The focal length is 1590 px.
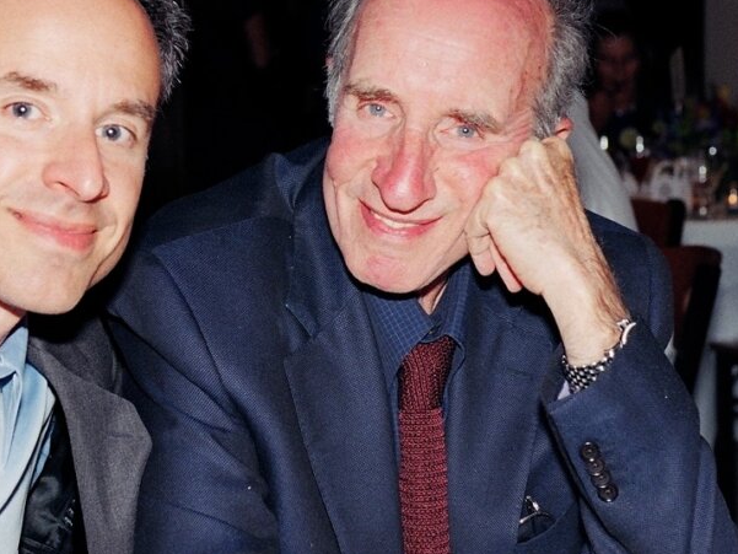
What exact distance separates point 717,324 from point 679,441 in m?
3.19

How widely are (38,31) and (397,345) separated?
57 cm

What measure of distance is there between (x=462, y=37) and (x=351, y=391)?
16.5 inches

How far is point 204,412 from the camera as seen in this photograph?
1.69m

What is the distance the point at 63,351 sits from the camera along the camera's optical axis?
1742 mm

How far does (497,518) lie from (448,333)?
23 centimetres

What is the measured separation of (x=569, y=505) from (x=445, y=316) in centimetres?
26

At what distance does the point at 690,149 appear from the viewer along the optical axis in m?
5.56

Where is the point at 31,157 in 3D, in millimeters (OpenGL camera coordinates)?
(-335, 118, -1565)

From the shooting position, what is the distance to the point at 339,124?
6.01ft

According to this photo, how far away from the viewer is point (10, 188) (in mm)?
1569

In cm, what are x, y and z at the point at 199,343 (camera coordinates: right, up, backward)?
(-18, -7, -171)

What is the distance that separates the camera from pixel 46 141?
1.57 m

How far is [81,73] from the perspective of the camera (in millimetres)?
1567

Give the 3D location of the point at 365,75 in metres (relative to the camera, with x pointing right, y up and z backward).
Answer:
(0.00, 0.23, -1.81)

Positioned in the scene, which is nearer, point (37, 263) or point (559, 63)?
point (37, 263)

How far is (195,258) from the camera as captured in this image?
1.78 metres

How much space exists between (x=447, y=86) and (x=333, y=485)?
462mm

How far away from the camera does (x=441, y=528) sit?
180cm
